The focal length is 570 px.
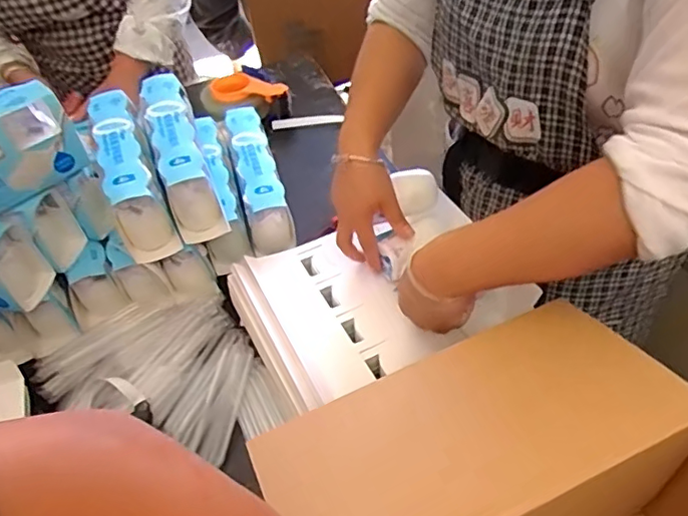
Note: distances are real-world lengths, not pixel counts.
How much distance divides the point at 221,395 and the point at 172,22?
0.707 metres

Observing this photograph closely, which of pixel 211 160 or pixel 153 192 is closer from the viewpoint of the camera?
pixel 153 192

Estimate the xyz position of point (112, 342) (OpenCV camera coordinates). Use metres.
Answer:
(-0.287, 0.106, 0.712)

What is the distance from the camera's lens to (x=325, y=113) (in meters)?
1.116

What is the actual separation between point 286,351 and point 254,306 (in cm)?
7.3

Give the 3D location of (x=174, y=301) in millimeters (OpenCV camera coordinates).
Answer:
(-229, 59, 775)

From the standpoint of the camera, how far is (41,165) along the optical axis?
2.135 ft

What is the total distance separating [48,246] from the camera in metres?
0.719

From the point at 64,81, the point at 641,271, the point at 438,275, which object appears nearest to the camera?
the point at 438,275

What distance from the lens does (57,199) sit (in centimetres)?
71.2

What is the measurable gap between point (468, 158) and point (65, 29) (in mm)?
875

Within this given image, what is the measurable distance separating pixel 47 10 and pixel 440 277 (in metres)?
0.984

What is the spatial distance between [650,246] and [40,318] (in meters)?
0.697

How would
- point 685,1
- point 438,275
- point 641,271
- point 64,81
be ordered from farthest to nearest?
point 64,81 > point 641,271 > point 438,275 > point 685,1

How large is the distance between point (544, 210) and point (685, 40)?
0.489 feet

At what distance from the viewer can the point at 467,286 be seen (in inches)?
20.86

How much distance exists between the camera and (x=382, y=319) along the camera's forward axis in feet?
2.270

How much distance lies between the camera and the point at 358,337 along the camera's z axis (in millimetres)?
695

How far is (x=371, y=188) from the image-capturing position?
67.0cm

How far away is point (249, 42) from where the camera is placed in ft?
8.173

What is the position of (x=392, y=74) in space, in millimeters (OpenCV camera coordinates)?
(59, -221, 714)

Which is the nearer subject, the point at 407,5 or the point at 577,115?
the point at 577,115

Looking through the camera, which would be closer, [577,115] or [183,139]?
[577,115]
